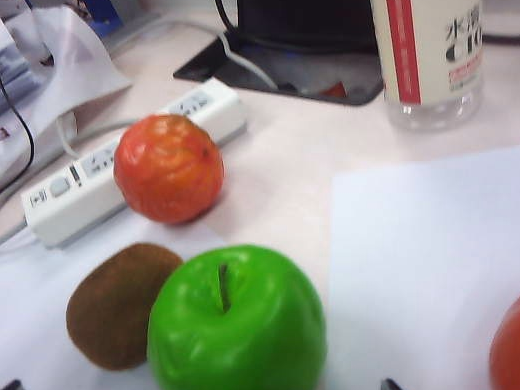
Which has less clearance from the photo's top edge, the white power strip or the kiwi? -> the white power strip
Taking image rows numbered from the bottom, is the row of the kiwi minus the row of the white power strip positive or negative? -> negative
Taking max over x of the image's centre point and the white power strip, which would be picked, the centre or the object? -> the centre
If the camera focused exactly on the white power strip, would the kiwi be blurred because it lies in front of the focus or behind the focus? -> in front of the focus
